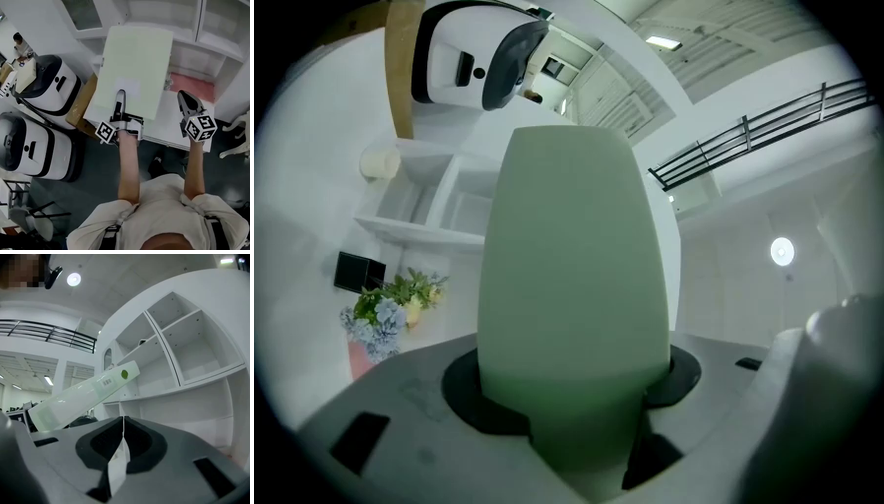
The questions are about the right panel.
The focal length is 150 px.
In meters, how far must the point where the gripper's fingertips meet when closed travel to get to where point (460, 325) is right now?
0.590

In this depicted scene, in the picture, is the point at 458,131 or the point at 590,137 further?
the point at 458,131

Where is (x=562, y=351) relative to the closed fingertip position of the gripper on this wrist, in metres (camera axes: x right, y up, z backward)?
(-0.011, 0.010, 0.055)

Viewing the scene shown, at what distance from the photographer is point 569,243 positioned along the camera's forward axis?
0.070 m

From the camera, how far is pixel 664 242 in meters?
1.634

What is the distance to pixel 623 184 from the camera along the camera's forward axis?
3.23 inches

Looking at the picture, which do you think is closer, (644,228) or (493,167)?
(644,228)

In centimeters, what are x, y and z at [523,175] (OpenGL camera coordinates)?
(-2.8, 4.6, -8.3)

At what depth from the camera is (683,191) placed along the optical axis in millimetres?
2942

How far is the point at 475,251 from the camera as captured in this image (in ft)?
1.540

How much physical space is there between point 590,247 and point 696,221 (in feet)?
13.190

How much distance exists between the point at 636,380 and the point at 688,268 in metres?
4.961

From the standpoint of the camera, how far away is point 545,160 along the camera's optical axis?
87 millimetres

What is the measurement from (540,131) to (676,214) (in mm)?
4006

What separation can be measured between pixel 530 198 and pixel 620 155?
69 millimetres

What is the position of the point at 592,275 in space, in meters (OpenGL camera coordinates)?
(0.010, -0.011, -0.066)

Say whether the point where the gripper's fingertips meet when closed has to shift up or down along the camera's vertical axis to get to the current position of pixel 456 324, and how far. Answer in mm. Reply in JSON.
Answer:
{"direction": "down", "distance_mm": 231}

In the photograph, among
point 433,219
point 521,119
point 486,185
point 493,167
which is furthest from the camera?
point 521,119

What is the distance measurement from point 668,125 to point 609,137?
1.795m

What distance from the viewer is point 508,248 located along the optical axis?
0.226 ft

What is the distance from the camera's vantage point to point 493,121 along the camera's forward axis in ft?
2.274

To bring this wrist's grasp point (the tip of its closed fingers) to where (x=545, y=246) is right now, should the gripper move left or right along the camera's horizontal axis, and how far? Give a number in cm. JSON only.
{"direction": "left", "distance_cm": 2.0}

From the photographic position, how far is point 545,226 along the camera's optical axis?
2.87 inches

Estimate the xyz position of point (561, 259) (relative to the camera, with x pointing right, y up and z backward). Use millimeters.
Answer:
(-4, -4, -68)

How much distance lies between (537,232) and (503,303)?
37 millimetres

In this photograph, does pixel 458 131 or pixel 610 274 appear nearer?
pixel 610 274

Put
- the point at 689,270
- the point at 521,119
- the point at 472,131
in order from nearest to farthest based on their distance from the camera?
the point at 472,131 < the point at 521,119 < the point at 689,270
